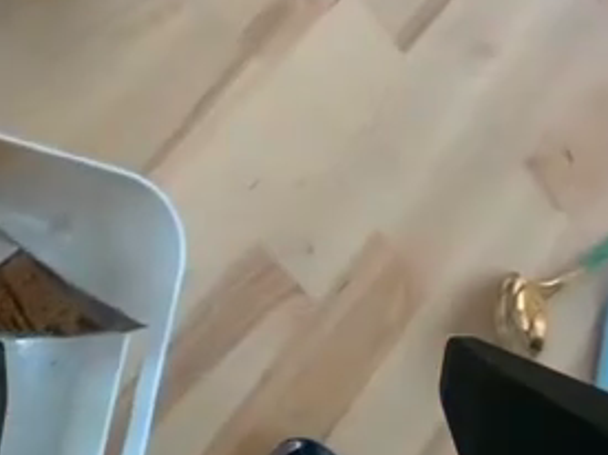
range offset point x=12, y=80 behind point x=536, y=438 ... 0.18 m
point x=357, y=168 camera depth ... 0.35 m
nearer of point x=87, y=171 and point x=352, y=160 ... point x=87, y=171
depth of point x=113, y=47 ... 0.30 m
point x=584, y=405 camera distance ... 0.09 m
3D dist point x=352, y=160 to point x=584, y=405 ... 0.27 m
